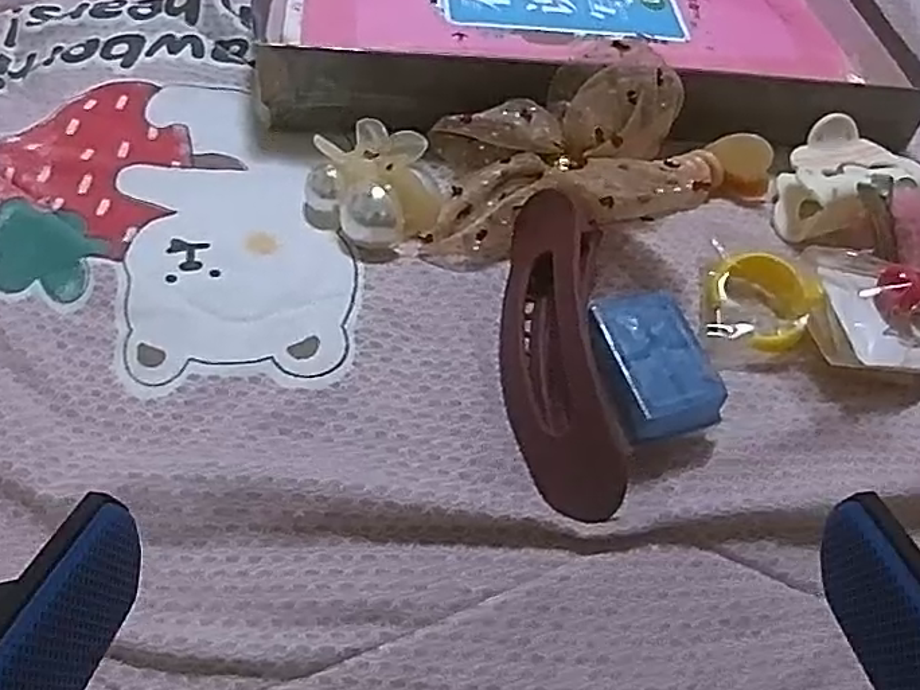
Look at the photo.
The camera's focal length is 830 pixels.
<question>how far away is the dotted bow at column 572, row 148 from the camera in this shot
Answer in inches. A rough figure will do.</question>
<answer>About 12 in from the camera.</answer>
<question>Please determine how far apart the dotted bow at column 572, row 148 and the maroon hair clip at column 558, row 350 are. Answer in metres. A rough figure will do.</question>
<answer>They're about 0.09 m apart.</answer>
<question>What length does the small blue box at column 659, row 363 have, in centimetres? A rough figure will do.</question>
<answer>It's 5 cm long.</answer>
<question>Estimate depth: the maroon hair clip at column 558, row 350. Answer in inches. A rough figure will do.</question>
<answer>Somewhere near 9 in.</answer>
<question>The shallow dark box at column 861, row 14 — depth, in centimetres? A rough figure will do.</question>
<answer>Approximately 40 cm.</answer>
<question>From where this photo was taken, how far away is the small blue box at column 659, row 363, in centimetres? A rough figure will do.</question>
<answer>Depth: 23 cm.</answer>
